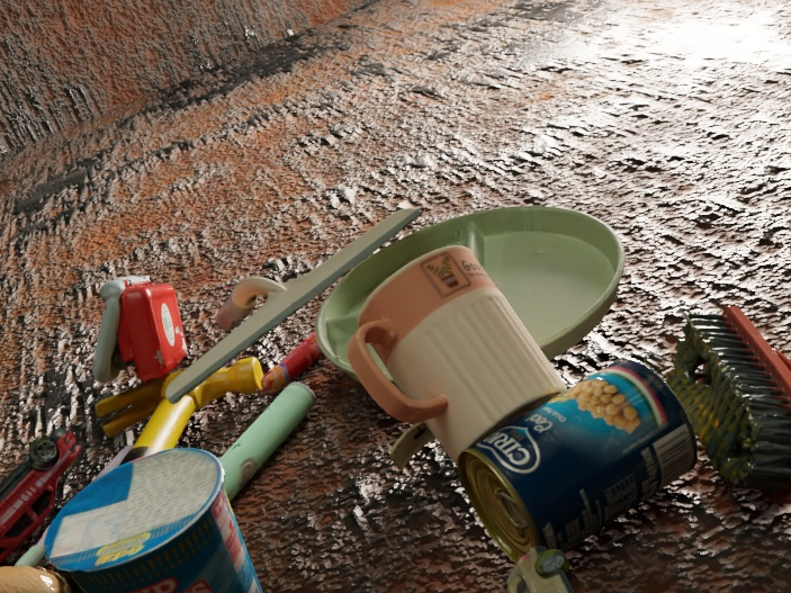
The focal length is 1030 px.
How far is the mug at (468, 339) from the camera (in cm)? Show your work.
Edges: (389, 278), (495, 430)
Physical span ≈ 10.7 cm
Span in pixels = √((495 - 389)² + (430 - 278)²) = 185 px
Depth = focal length · physical span / span in pixels = 1030 · 10.7 / 185 = 59.6 cm
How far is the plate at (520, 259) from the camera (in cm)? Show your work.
Edges: (324, 300), (622, 274)
Physical span ≈ 21.6 cm
Span in pixels = √((622 - 324)² + (300 - 274)²) = 299 px
Depth = focal length · physical span / span in pixels = 1030 · 21.6 / 299 = 74.4 cm
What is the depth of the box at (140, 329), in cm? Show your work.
Edges: (141, 276), (141, 381)
Physical span ≈ 9.0 cm
Span in pixels = 381 - 276 = 105 px
Depth = focal length · physical span / span in pixels = 1030 · 9.0 / 105 = 88.3 cm
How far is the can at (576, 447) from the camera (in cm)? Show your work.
Edges: (480, 520), (679, 402)
Physical span ≈ 12.6 cm
Span in pixels = √((679 - 480)² + (520 - 402)²) = 231 px
Depth = focal length · physical span / span in pixels = 1030 · 12.6 / 231 = 56.2 cm
